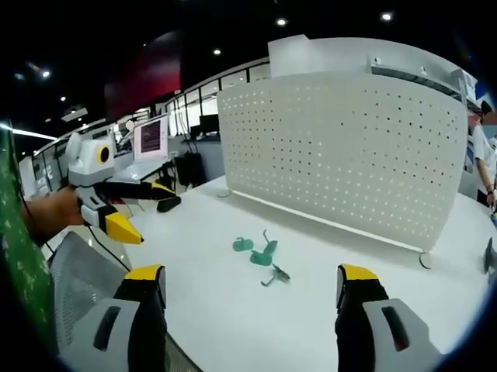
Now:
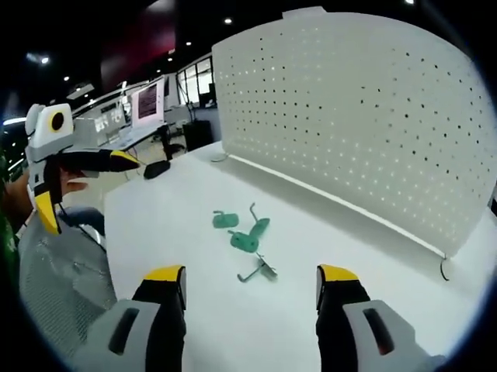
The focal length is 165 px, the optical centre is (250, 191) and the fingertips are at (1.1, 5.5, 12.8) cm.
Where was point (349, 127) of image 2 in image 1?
[337, 157]
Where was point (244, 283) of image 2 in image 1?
[266, 287]
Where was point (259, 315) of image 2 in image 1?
[282, 307]
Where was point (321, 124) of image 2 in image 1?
[313, 158]
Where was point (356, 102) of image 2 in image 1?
[341, 137]
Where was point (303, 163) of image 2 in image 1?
[298, 191]
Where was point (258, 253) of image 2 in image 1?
[274, 265]
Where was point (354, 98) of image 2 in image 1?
[340, 134]
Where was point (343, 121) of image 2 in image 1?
[331, 153]
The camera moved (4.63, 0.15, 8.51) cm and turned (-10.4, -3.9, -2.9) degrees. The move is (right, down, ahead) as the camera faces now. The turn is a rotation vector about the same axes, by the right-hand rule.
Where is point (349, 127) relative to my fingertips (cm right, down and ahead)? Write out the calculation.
Same point in image 1: (337, 157)
Lens distortion: too large to triangulate
Estimated depth ≈ 22.2 cm
Right of the camera ≈ 16.4 cm
Down from the camera ≈ -10.7 cm
Offset = (right, down, depth) - fingertips = (16.4, -10.7, 22.2) - (1.1, 5.5, 12.8) = (15.3, -16.2, 9.4) cm
Between the fingers? no
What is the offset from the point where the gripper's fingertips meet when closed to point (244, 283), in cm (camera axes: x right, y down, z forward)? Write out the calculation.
Same point in image 1: (266, 287)
Lens distortion: too large to triangulate
Estimated depth ≈ 18.9 cm
Right of the camera ≈ -0.9 cm
Down from the camera ≈ 11.8 cm
Offset = (right, down, depth) - fingertips = (-0.9, 11.8, 18.9) - (1.1, 5.5, 12.8) = (-2.0, 6.3, 6.1) cm
Between the fingers? no
